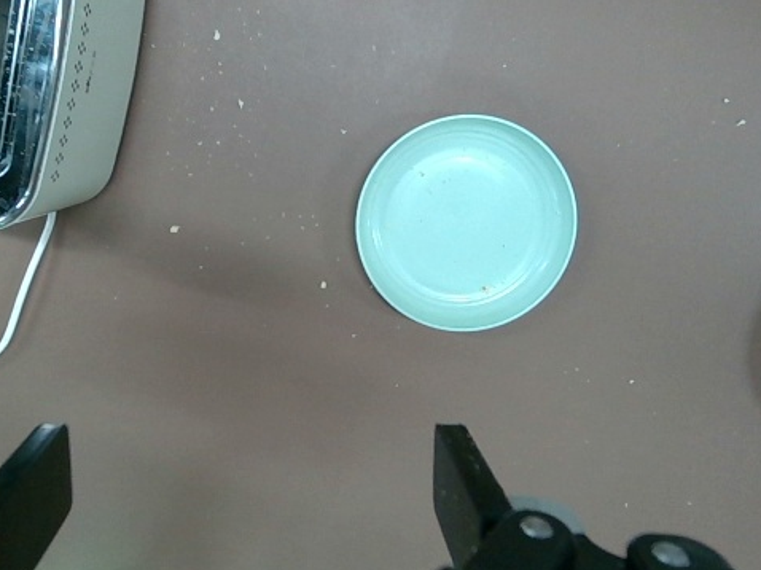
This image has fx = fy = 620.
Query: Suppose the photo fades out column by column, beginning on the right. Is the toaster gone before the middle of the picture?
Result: no
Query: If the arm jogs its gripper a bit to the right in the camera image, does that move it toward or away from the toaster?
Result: away from
